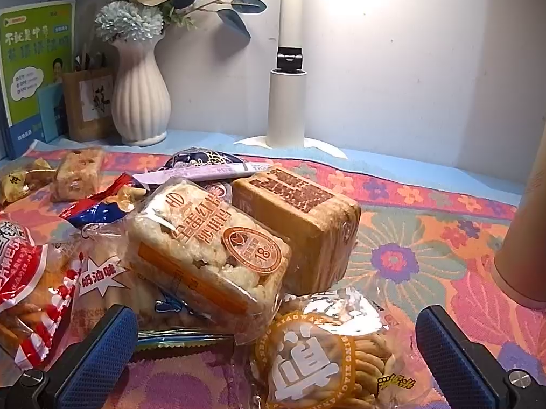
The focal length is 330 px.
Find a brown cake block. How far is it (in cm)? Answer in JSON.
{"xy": [305, 224], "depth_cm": 17.0}
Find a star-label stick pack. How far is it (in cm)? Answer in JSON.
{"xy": [105, 283], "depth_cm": 14.7}
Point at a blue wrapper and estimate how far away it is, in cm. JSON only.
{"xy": [100, 210], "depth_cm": 21.4}
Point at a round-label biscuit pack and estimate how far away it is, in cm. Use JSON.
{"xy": [326, 374], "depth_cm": 12.9}
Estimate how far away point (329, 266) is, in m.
0.182
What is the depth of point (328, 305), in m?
0.156
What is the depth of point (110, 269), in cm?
15.1
